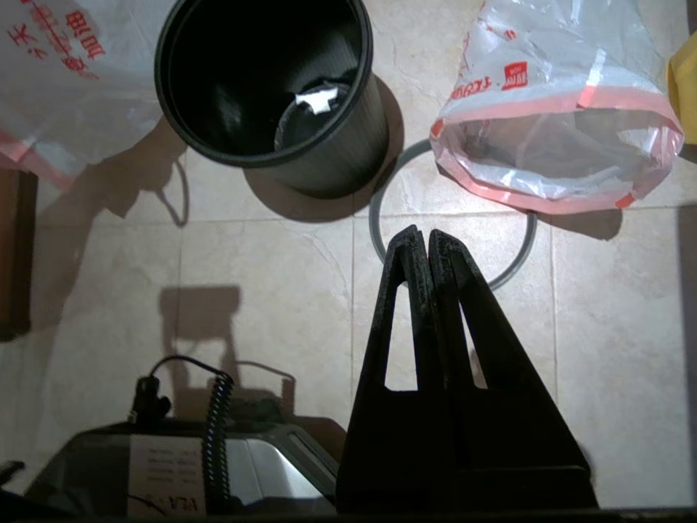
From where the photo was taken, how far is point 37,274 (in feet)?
3.000

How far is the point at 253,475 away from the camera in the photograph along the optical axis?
19.34 inches

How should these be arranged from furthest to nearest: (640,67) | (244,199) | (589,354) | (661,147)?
1. (244,199)
2. (589,354)
3. (640,67)
4. (661,147)

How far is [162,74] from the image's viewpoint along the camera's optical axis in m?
0.563

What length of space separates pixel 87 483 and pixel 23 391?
45.8 cm

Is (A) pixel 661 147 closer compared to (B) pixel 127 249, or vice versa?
(A) pixel 661 147

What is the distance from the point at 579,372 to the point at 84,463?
2.067 feet

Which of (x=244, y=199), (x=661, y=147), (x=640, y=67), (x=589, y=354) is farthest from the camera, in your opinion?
(x=244, y=199)

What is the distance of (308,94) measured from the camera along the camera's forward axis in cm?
77.9

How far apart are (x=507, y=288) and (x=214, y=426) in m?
0.434

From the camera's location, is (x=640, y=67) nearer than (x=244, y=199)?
Yes

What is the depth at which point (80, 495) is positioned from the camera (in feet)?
1.783

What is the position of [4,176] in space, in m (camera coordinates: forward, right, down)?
(0.876, -0.598, -0.149)

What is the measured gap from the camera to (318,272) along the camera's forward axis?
76.3 centimetres

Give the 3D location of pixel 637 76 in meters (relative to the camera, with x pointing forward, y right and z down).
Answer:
(0.413, 0.269, -0.173)

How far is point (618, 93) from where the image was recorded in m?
0.410

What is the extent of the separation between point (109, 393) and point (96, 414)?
0.043 m

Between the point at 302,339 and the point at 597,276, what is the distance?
45.7 cm

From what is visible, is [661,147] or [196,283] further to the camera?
[196,283]

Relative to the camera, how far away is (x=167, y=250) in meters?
0.843

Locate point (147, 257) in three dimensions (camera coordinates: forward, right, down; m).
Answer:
(0.853, -0.349, -0.007)

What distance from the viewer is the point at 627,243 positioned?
0.640 m

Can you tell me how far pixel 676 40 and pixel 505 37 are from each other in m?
0.278
